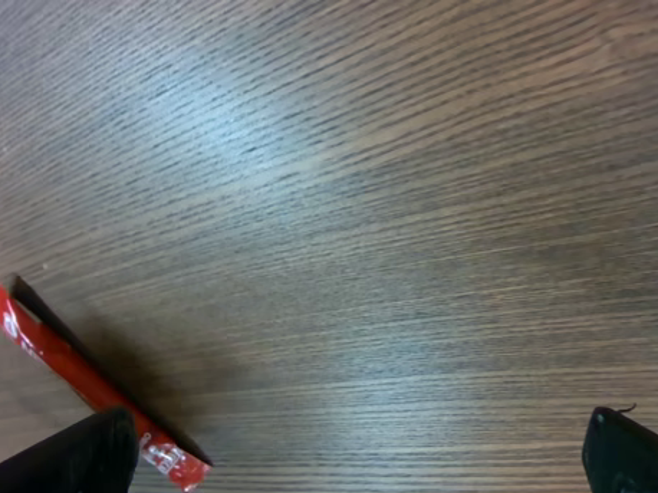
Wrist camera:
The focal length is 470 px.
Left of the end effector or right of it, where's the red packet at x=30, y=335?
left
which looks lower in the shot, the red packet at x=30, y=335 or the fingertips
the fingertips
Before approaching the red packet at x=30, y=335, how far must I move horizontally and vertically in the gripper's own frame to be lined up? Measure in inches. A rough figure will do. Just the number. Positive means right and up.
[-7, -3]
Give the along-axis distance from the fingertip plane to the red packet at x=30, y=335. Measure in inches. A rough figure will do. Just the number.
5
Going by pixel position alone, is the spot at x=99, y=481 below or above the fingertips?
below
